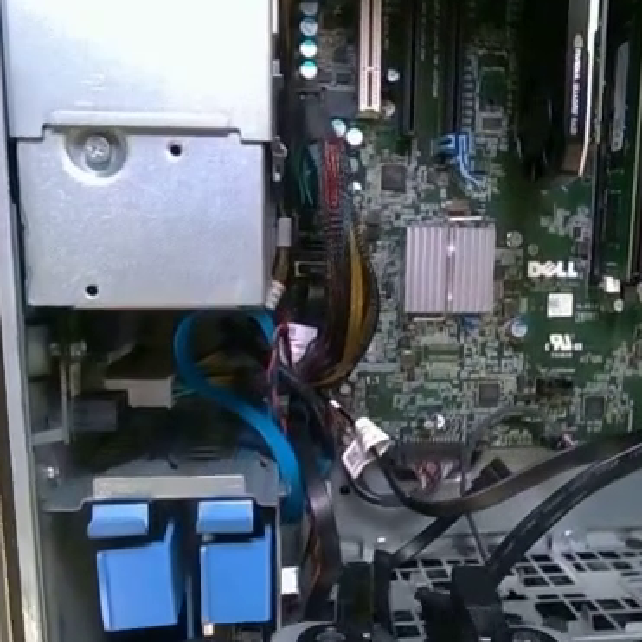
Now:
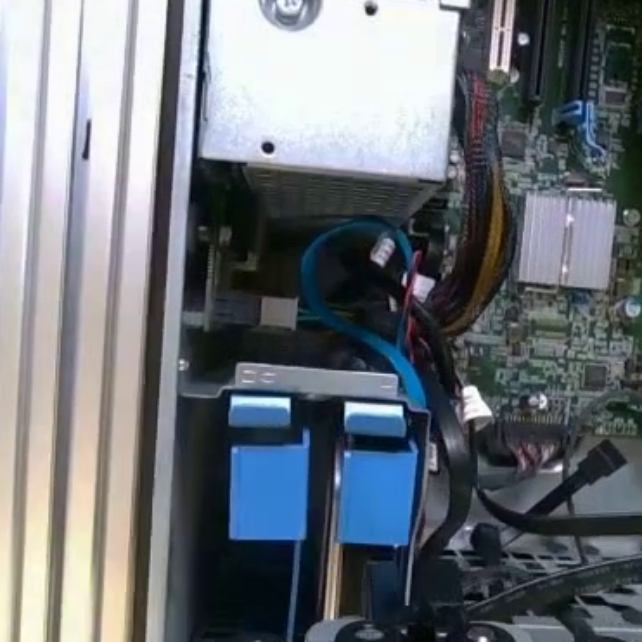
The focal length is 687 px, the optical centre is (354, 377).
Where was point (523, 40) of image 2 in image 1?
[393, 77]
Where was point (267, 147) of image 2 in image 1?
[91, 290]
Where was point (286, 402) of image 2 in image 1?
[143, 509]
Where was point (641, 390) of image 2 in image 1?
[533, 403]
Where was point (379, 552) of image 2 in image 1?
[248, 626]
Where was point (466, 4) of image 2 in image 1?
[266, 133]
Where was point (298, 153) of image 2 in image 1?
[122, 292]
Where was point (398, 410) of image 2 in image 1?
[248, 505]
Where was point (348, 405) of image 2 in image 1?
[202, 505]
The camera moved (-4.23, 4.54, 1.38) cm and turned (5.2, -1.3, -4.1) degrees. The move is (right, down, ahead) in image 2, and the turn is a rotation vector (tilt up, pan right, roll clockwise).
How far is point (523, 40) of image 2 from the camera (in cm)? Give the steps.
Match in image 1: (393, 77)
Lens distortion: small
With the camera's turn undone = (393, 77) rotated by (-5.2, 1.3, 4.1) degrees = (426, 152)
Disparity in y = 152 − 40 = 112 px
Pixels from centre = 152 − 377 = -225 px
Depth = (focal length × move down − pixels from centre × move ahead) / disparity = (687 × 4.54 − (-225) × 1.38) / 112 = (3118.98 − (-310.5)) / 112 = 3429.48 / 112 = 30.6 cm
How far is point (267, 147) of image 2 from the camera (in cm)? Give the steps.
Match in image 1: (91, 290)
Lens distortion: small
With the camera's turn undone = (91, 290) rotated by (-5.2, 1.3, 4.1) degrees = (115, 336)
Disparity in y = 336 − 147 = 189 px
Pixels from centre = 336 − 377 = -41 px
Depth = (focal length × move down − pixels from centre × move ahead) / disparity = (687 × 4.54 − (-41) × 1.38) / 189 = (3118.98 − (-56.58)) / 189 = 3175.56 / 189 = 16.8 cm
